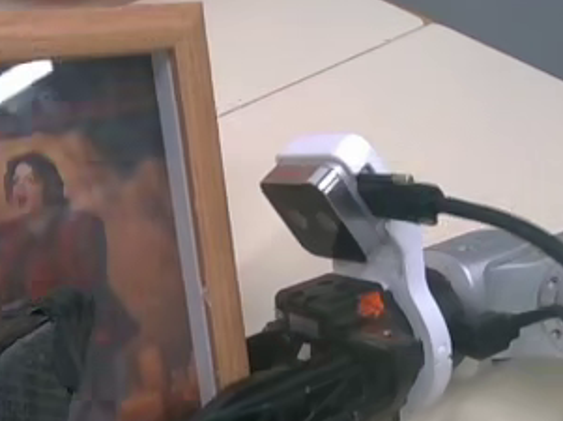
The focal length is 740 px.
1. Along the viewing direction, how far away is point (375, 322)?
About 0.260 m.
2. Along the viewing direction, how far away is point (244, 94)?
About 0.485 m.
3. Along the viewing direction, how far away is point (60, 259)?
About 0.221 m.
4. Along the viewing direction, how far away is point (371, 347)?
About 0.252 m.
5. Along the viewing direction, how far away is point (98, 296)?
About 0.227 m.
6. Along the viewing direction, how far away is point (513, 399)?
About 0.317 m.
